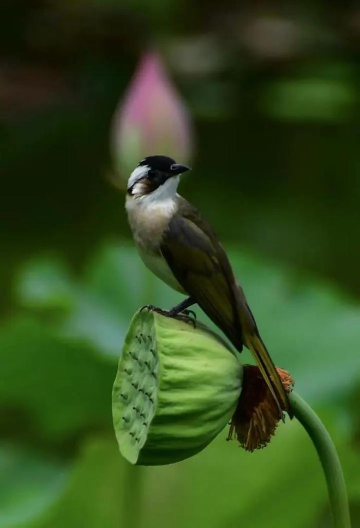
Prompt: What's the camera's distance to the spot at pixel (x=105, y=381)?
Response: The depth is 168.0 cm.

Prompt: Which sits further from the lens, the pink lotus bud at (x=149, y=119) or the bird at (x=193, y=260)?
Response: The pink lotus bud is further.

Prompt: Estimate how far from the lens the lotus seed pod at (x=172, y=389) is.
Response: It's about 86.1 cm away.

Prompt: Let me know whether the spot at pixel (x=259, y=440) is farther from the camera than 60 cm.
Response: yep

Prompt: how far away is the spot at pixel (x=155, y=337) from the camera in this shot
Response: Close to 86.8 cm.

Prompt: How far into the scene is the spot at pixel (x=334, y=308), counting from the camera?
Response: I'd say 180.3 cm.

